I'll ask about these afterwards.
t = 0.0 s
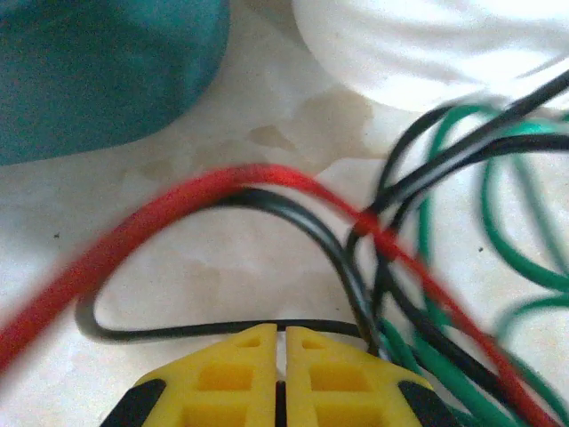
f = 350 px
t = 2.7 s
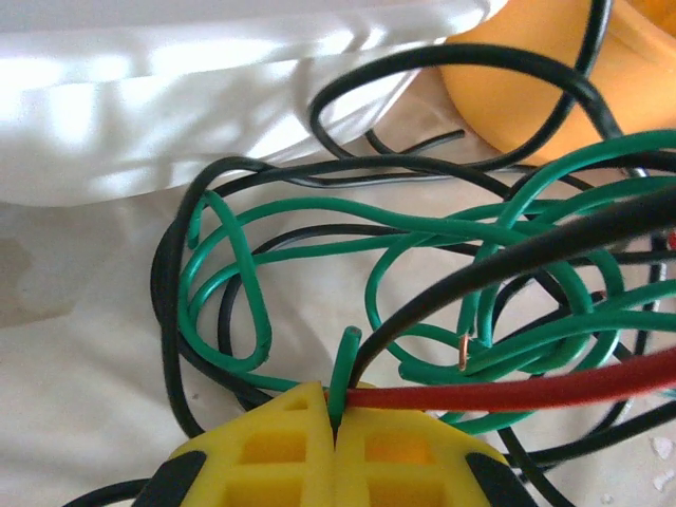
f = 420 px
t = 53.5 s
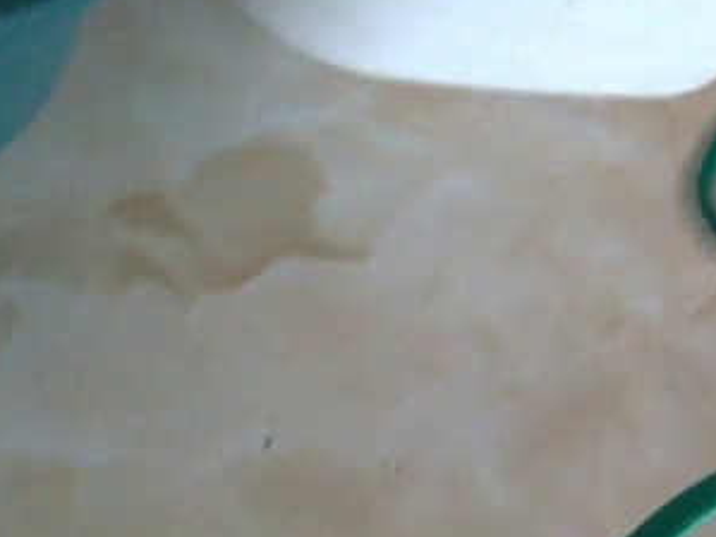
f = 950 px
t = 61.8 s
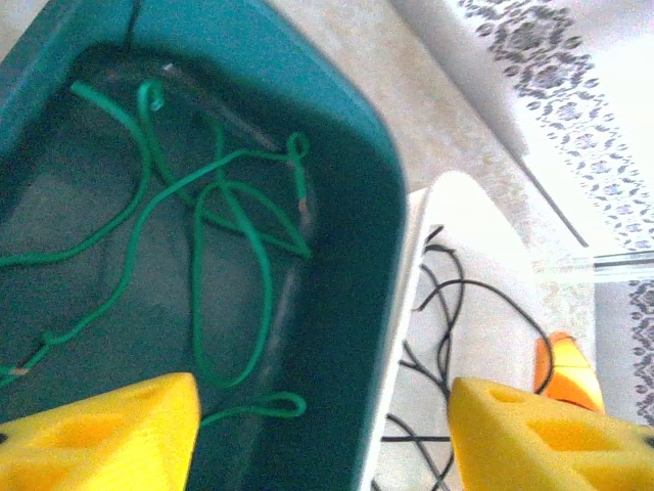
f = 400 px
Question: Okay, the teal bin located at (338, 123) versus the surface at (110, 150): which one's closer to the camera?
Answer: The surface at (110, 150).

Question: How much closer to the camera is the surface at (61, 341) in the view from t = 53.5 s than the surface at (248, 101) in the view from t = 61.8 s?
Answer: 5.1 cm.

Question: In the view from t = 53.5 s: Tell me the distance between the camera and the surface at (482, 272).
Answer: About 18.8 cm.

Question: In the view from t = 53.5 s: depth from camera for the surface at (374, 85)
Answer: About 19.5 cm.

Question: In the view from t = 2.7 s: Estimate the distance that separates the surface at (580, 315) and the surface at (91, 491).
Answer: About 10.5 cm.

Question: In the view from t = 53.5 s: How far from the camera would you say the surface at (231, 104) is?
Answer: About 18.1 cm.

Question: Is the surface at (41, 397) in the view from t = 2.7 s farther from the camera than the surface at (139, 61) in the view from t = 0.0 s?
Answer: Yes.

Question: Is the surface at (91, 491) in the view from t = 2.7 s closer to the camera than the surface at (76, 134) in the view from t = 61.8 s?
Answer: Yes.

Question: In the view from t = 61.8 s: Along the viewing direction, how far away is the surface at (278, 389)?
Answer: About 20.9 cm.

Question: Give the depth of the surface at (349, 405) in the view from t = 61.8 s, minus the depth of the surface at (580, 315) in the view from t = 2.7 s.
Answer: 10.9 cm.

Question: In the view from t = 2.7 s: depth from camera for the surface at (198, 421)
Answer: About 10.1 cm.

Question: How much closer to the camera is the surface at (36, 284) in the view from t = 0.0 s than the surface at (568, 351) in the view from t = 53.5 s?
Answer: 8.6 cm.

